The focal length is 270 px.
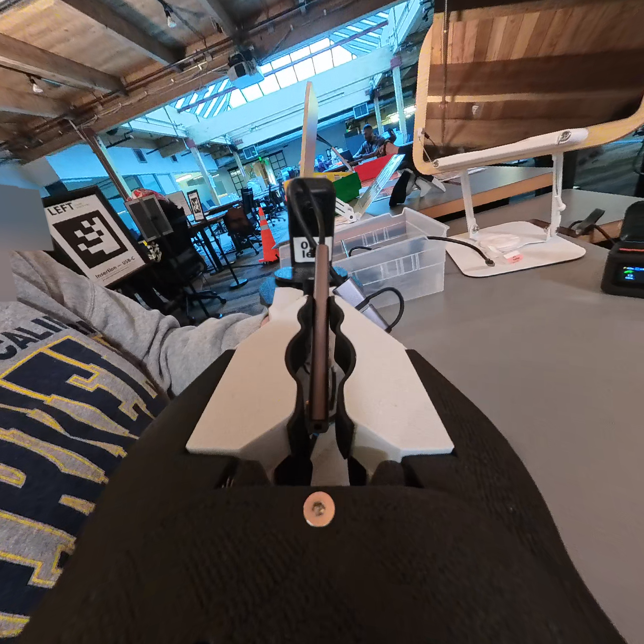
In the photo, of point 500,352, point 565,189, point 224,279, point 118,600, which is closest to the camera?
point 118,600

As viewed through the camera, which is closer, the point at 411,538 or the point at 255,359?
the point at 411,538

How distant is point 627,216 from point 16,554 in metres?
0.626

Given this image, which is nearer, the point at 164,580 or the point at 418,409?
the point at 164,580

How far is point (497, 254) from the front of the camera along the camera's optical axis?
0.467 m

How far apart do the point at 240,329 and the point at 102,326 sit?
0.592 ft

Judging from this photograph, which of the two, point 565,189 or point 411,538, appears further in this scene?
point 565,189

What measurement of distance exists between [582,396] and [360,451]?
26.2 cm

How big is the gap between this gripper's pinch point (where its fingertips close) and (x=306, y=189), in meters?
0.128

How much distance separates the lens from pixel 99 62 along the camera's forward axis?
4.114 metres

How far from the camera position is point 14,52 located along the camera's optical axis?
3.281 metres

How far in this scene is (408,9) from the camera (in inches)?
188.37

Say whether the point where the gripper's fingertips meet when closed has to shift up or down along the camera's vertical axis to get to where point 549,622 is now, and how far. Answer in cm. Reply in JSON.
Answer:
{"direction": "down", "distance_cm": 5.6}

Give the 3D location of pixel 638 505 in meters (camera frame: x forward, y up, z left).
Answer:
(0.162, -0.111, -0.190)

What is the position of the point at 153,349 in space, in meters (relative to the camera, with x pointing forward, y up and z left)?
(0.381, -0.039, 0.237)

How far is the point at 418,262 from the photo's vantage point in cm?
40.5

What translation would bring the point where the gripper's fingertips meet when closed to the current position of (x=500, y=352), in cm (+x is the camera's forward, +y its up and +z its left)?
(14.0, -4.7, -19.4)

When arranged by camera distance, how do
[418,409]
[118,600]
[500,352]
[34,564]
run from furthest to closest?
[500,352] → [34,564] → [418,409] → [118,600]

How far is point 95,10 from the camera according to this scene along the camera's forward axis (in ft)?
10.422

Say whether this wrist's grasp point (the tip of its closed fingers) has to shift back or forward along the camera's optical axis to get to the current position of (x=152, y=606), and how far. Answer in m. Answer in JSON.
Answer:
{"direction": "back", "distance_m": 0.114}

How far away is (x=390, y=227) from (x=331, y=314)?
50.0 cm

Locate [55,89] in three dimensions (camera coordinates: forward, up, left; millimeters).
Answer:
(4231, 3648, 4168)

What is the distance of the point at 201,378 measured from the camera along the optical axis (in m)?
0.084

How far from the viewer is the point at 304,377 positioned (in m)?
0.282

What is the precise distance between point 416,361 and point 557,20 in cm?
52.7

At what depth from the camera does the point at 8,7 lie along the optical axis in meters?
2.604

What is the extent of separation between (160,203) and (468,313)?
9.011 ft
